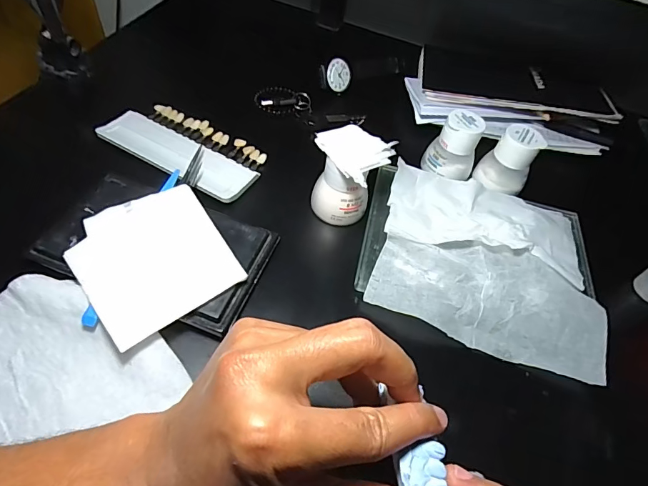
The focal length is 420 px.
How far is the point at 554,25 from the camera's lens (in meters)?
0.525

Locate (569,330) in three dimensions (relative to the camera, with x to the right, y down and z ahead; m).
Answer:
(0.187, 0.067, 0.318)

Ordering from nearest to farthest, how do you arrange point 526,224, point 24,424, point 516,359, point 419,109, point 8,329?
point 24,424 < point 8,329 < point 516,359 < point 526,224 < point 419,109

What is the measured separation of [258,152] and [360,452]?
30.7 cm

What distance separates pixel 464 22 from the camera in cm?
56.0

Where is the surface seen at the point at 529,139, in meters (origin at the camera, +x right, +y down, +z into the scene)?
(0.191, -0.096, 0.386)

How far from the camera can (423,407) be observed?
0.607ft

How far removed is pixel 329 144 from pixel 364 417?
22.4 cm

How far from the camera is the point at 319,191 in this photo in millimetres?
360

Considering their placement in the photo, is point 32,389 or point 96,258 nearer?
point 32,389

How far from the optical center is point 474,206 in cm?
37.7

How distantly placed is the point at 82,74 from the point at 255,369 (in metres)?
0.427

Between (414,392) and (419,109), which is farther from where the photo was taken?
(419,109)

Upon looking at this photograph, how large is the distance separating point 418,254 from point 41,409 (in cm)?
27.7

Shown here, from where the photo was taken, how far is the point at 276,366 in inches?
6.25

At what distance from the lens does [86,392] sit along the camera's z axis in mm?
259

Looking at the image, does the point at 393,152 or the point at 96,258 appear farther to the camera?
the point at 393,152

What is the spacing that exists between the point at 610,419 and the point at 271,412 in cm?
27.7

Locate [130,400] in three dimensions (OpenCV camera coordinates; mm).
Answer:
(-121, 98, 260)

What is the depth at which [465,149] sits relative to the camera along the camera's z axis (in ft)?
1.302

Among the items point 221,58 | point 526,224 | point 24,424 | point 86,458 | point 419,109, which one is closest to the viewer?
point 86,458

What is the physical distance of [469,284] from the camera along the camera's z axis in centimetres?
33.3

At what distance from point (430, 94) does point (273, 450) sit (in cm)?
41.6
